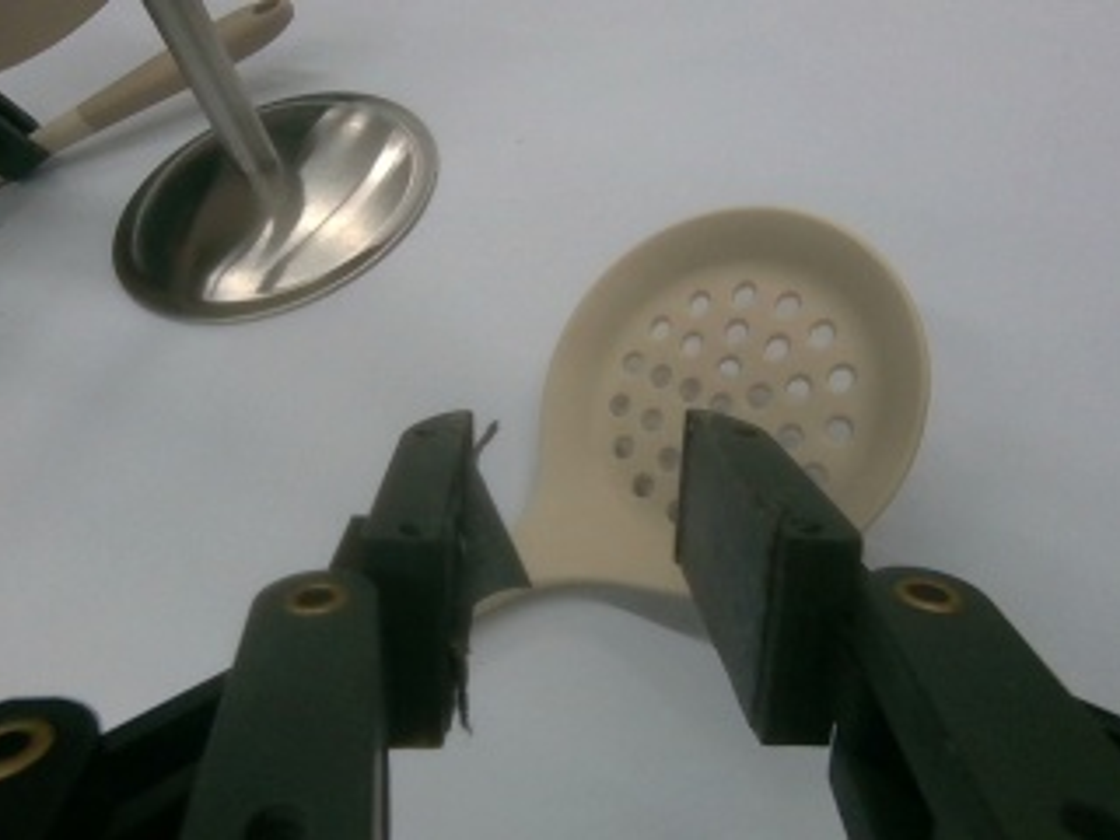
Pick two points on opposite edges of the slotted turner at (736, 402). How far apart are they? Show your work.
Physical size: about 9.8 cm
Edge pixels: (549, 391), (926, 415)
Size in the image = sqrt((926 - 549)^2 + (415 - 391)^2) = 378 px
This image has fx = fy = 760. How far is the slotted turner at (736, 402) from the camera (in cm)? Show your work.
Depth = focal length * physical size / size in the image = 760 * 9.8 / 378 = 19.7 cm
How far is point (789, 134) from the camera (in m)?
0.295
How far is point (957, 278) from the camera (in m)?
0.243
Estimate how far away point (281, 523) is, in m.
0.238
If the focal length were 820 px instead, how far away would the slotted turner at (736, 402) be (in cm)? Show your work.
Depth = focal length * physical size / size in the image = 820 * 9.8 / 378 = 21.3 cm
